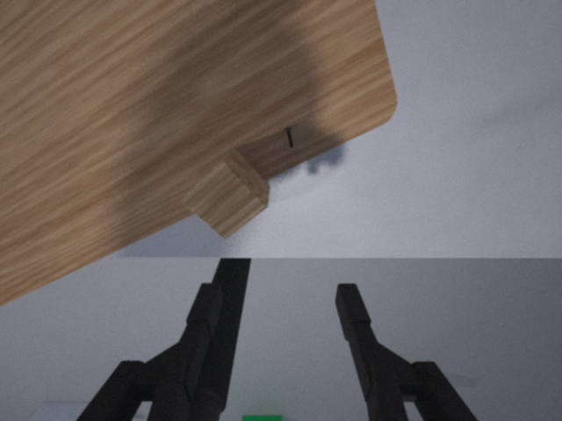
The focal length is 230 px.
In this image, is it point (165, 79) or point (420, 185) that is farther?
point (420, 185)

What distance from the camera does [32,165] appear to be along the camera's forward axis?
0.207m

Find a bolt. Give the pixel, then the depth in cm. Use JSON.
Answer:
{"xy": [289, 136], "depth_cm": 19.5}

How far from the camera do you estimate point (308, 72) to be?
0.177 m

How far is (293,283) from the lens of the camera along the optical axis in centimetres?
111.1

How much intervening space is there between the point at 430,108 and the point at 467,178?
0.081 m

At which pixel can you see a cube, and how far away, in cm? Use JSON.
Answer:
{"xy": [228, 196], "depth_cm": 17.1}

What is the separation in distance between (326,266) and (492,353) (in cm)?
124.9

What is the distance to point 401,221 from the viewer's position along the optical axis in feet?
0.776

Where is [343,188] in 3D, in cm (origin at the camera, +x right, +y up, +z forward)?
(6.1, 2.2, 22.0)

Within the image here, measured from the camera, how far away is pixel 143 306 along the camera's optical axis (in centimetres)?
117.0

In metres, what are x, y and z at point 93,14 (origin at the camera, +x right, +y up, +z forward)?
(-0.133, 0.139, 0.161)

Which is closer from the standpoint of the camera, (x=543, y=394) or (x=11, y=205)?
(x=11, y=205)

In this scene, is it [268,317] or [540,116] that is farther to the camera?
[268,317]

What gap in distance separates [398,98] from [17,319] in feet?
6.331

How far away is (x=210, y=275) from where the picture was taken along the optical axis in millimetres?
1085

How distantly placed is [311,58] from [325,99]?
1.23 inches

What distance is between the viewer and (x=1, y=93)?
0.597ft

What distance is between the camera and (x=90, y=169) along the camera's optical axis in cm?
20.9
